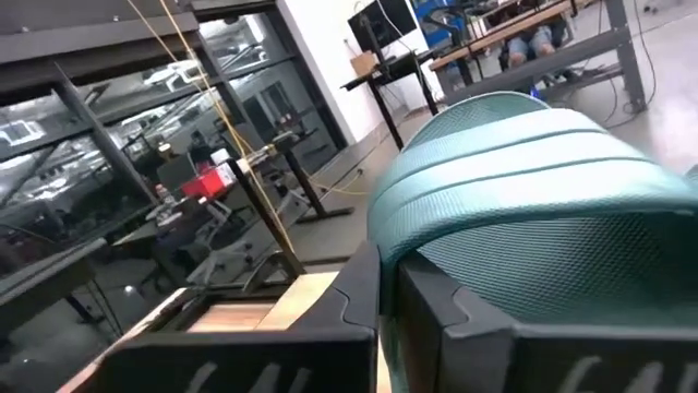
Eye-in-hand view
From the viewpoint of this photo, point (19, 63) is 2.84 m away.
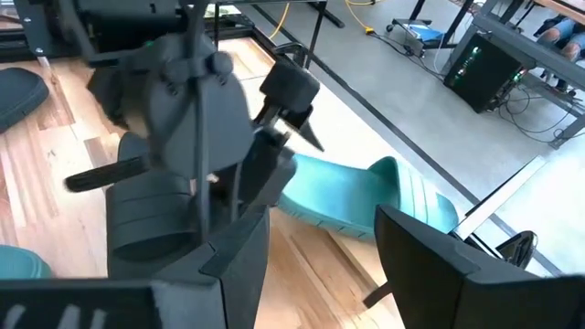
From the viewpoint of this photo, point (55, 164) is 0.39 m away.
